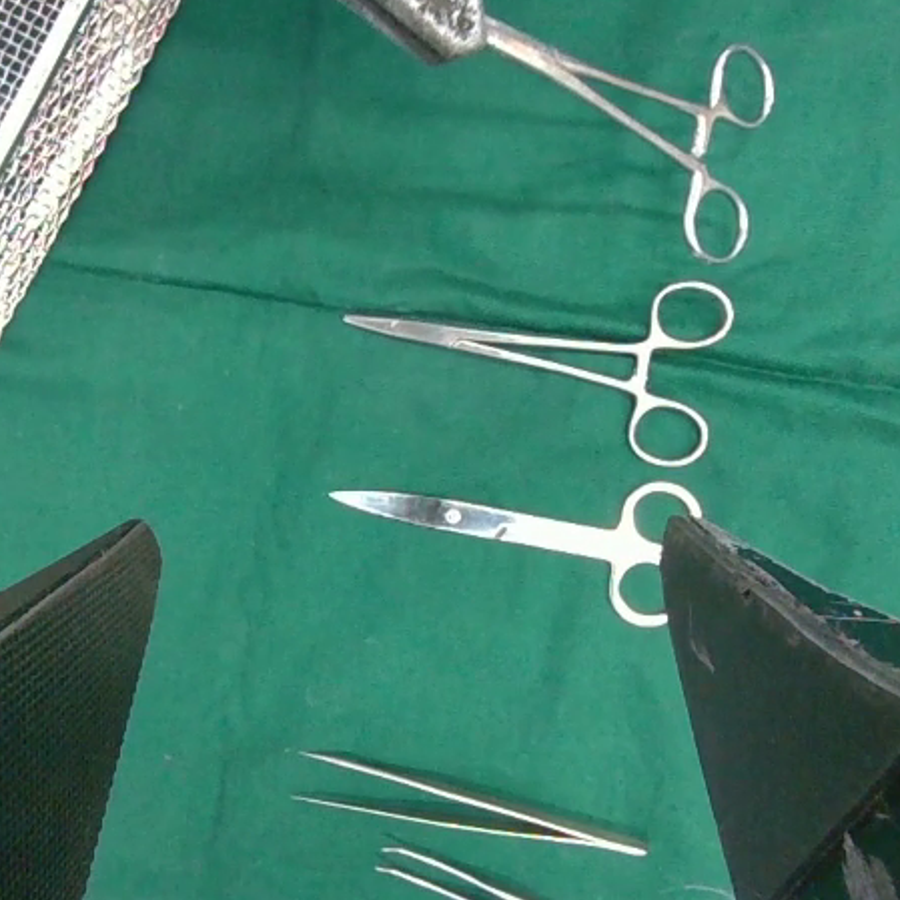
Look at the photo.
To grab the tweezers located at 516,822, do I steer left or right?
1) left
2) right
2
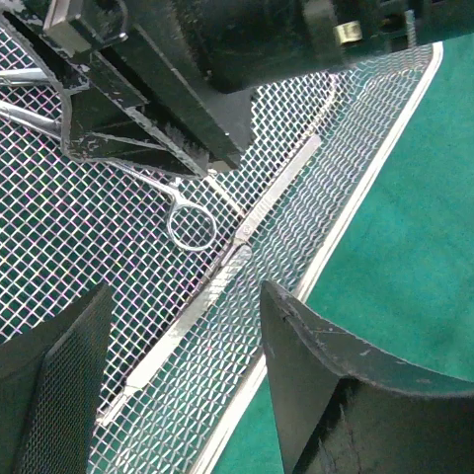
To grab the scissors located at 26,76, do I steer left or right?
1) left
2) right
1
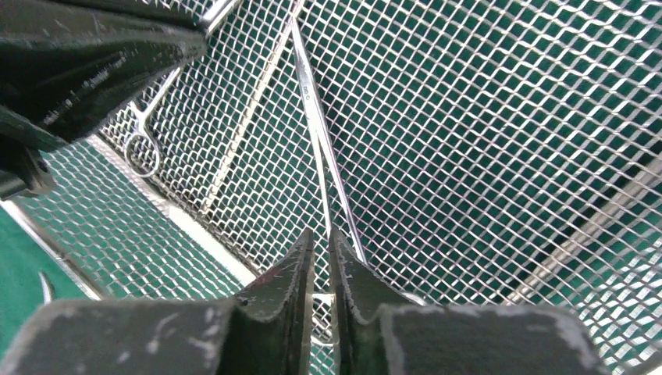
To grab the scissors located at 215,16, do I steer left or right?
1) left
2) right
1
